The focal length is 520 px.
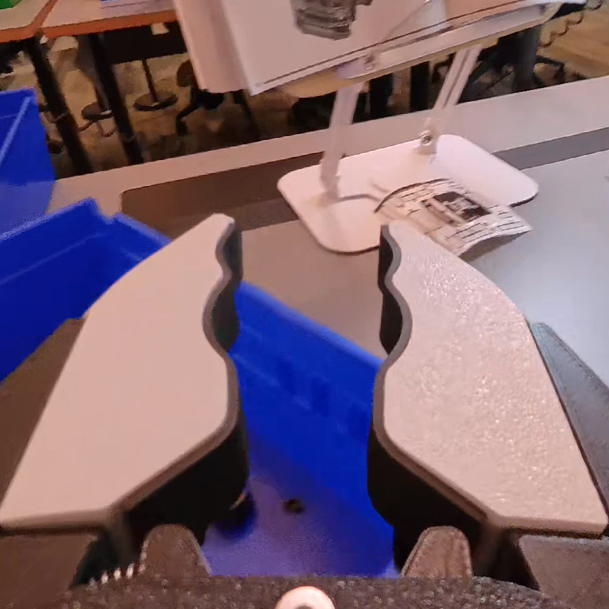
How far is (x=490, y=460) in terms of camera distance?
70 millimetres

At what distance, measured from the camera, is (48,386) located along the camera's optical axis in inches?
3.16

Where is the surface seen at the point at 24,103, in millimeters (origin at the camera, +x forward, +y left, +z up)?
(515, 281, 205)

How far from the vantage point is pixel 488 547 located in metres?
0.065

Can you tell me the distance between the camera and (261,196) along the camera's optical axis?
53.6cm

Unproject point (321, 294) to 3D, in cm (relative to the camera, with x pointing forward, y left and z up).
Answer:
(41.0, -1.4, 1.1)

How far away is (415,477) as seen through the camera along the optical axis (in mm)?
69

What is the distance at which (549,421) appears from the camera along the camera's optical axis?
2.97 inches

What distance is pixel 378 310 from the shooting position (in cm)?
39.0

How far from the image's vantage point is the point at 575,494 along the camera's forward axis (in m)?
0.067

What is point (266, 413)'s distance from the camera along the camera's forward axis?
30.1 centimetres
